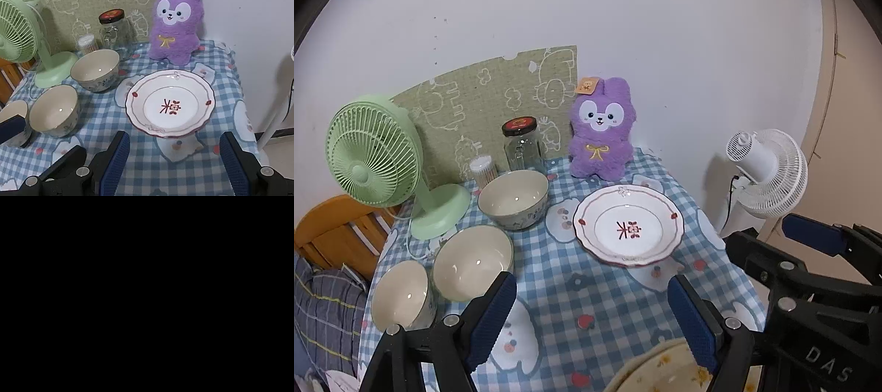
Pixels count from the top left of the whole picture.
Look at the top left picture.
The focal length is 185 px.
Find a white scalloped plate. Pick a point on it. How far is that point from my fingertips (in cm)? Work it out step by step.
Where the fingertips would meet: at (175, 139), depth ≈ 12.9 cm
White scalloped plate: at (169, 105), depth ≈ 38.6 cm
Forward = object depth − fingertip depth = 38.6 − 12.9 = 25.7 cm
Right of the fingertips ≈ -1.1 cm
Down from the fingertips ≈ 0.0 cm
Total distance = √(forward² + right² + down²) = √(25.7² + (-1.1)² + 0.0²) = 25.7 cm
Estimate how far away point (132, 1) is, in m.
0.487
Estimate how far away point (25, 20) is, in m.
0.297
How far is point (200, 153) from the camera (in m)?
0.310
